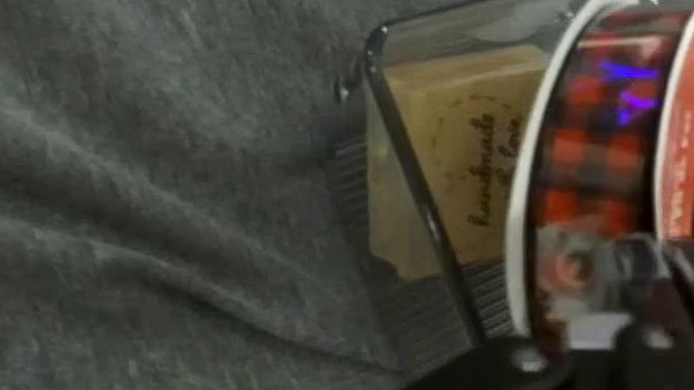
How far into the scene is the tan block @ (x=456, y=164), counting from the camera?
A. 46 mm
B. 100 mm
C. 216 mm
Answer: C
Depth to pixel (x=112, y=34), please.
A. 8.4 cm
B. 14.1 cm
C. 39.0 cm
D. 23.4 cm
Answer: D
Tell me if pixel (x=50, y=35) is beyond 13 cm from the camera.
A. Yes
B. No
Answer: A
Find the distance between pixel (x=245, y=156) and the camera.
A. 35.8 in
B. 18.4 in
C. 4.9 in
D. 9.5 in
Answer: D
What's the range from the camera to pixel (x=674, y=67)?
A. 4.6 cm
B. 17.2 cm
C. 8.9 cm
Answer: B
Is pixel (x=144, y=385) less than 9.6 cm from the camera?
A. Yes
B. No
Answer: B
